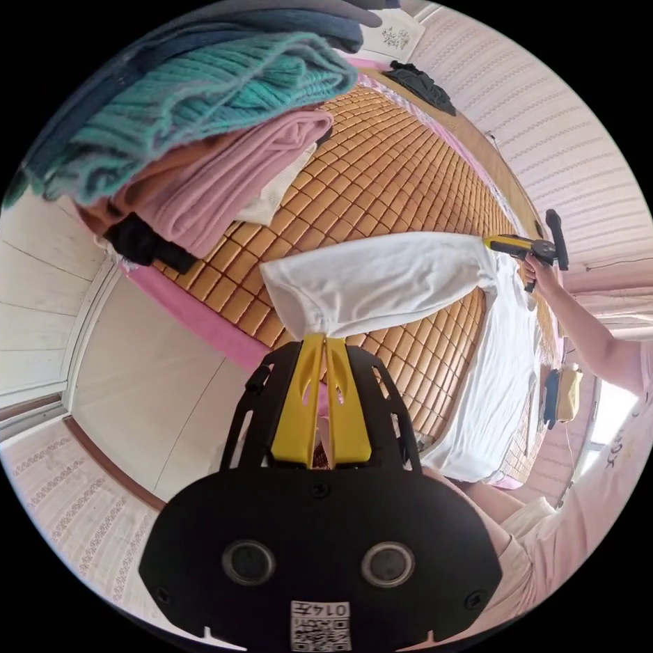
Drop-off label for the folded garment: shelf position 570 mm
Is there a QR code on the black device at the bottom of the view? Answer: Yes, there is a QR code on a white label.
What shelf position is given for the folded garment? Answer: 570 mm
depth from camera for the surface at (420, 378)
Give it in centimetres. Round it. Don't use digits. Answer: Twenty-eight centimetres.
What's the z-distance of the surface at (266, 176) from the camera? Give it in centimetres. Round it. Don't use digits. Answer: Seventeen centimetres.
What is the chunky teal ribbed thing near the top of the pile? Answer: A knitted sweater
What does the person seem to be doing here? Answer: Folding or arranging clothes
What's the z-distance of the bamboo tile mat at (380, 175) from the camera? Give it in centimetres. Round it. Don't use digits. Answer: Twenty-nine centimetres.
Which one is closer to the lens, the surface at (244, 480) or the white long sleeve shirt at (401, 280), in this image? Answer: The surface at (244, 480).
